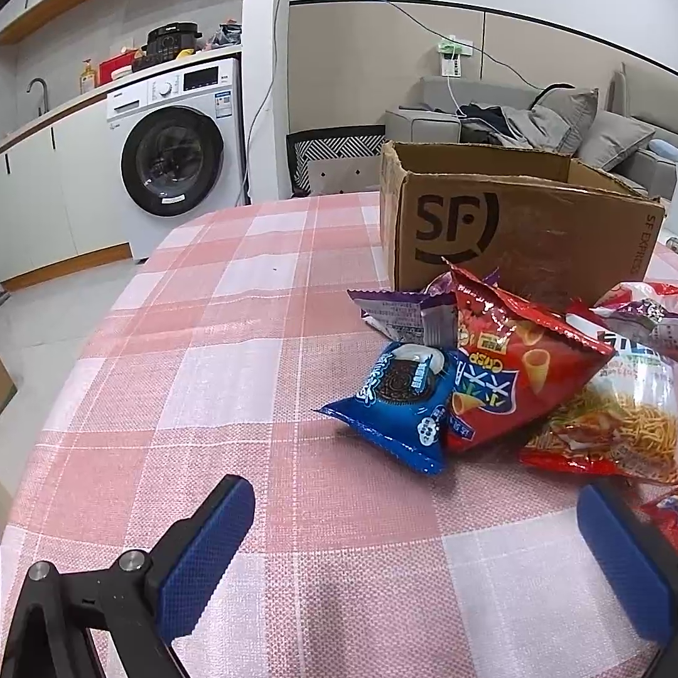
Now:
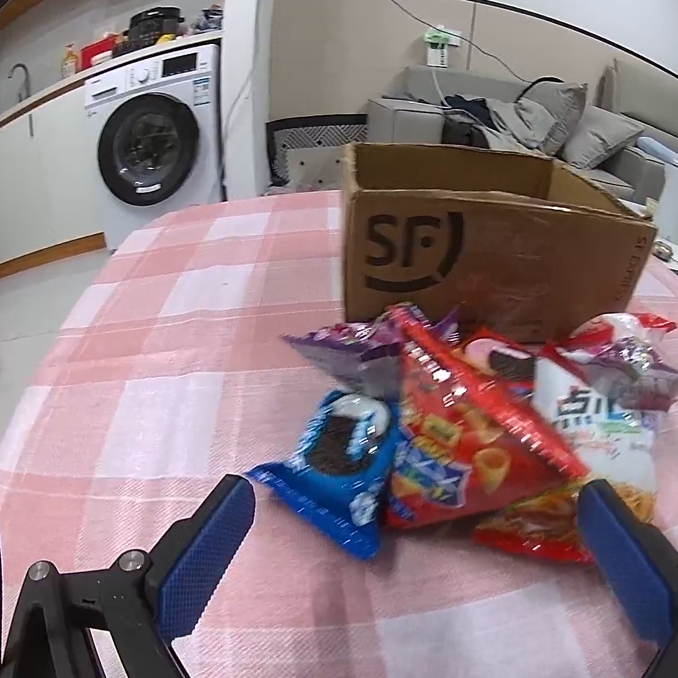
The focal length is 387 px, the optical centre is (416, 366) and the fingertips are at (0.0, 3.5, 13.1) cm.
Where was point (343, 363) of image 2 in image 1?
[403, 313]
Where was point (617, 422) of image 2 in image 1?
[640, 355]
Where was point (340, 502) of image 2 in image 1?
[407, 426]
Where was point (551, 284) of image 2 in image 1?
[575, 259]
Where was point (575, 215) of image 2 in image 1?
[593, 196]
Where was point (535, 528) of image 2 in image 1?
[578, 446]
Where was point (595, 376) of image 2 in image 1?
[617, 329]
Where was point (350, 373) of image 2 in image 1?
[409, 323]
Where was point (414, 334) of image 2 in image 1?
[466, 277]
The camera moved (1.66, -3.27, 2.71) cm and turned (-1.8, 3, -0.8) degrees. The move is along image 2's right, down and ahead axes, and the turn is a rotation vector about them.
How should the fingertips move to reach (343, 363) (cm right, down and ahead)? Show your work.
Same point in image 1: (403, 313)
Lens distortion: small
Without the rotation = (403, 313) rotated by (1.8, -3, 0.8) degrees = (383, 300)
Shift in y = 300 - 363 = -63 px
Pixels from centre = 300 - 366 = -66 px
Depth = (focal length · move down - pixels from centre · move ahead) / shift = (387 · (-3.27) - (-66) · 2.71) / (-63) = (-1265.49 - (-178.86)) / (-63) = -1086.63 / (-63) = 17.2 cm
Right of the camera = (x - centre x) · depth / focal length = (343 - 416) · 17.2 / 387 = -3.2 cm
Down from the camera = (y - centre y) · depth / focal length = (363 - 366) · 17.2 / 387 = -0.1 cm
From the fingertips = (right, down, depth) - fingertips = (-3.2, -0.1, 17.2) - (0.0, 3.5, 13.1) = (-3.2, -3.6, 4.1) cm
Between the fingers? no
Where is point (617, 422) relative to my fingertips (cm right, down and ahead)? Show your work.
Same point in image 1: (640, 355)
Lens distortion: too large to triangulate
Depth by eye ≈ 14.4 cm
Right of the camera ≈ 8.4 cm
Down from the camera ≈ 2.3 cm
From the fingertips = (right, down, depth) - fingertips = (8.4, 2.3, 14.4) - (0.0, 3.5, 13.1) = (8.4, -1.2, 1.3) cm
Between the fingers? no
